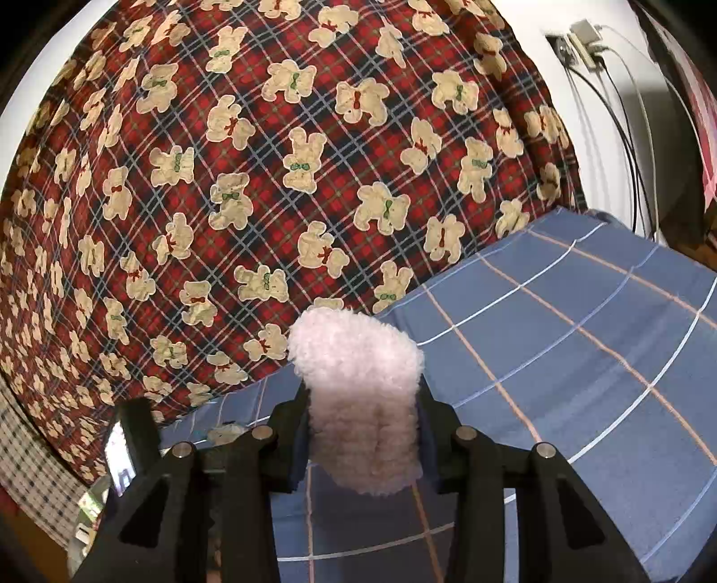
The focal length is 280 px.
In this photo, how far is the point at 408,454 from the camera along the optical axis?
0.290 feet

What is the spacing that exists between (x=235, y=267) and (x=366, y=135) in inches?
9.35

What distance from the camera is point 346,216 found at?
33.4cm

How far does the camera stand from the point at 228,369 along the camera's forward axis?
0.404 meters

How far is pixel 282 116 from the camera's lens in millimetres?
266

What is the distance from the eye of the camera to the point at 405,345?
11.5cm

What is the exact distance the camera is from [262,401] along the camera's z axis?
0.353 m

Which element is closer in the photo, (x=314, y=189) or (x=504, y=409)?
(x=504, y=409)

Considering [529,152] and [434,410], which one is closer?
[434,410]

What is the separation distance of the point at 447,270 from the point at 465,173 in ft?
0.459

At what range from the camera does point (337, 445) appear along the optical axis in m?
0.092

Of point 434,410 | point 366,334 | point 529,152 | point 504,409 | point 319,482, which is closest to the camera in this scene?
point 434,410

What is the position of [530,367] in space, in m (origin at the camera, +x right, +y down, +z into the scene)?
(0.135, 0.047, 0.188)

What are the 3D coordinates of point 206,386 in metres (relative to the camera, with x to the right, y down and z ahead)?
(-0.268, 0.134, 0.409)

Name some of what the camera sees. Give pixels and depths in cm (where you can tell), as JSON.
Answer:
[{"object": "sheet", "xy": [582, 350], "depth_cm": 16.5}, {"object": "wall socket", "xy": [582, 35]}]

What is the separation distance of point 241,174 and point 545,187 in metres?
0.438

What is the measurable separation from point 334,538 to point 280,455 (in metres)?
0.147

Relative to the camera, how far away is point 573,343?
0.175 m
